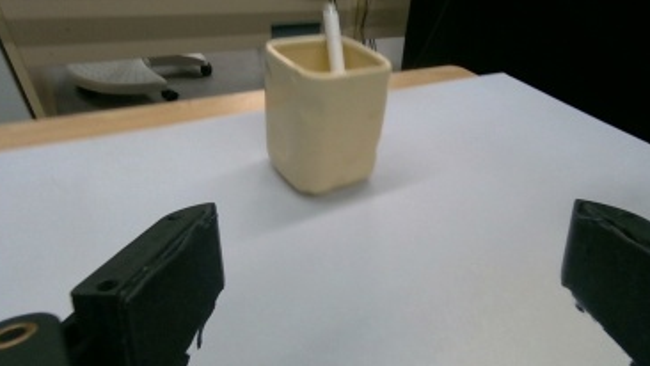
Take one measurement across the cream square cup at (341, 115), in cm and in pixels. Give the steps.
Actual size ≈ 9.4 cm
Opposite edges: (267, 115), (382, 115)
Apparent size = 382 − 267 = 115 px
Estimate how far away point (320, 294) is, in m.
0.26
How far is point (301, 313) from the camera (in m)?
0.24
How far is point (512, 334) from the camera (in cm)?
24.6
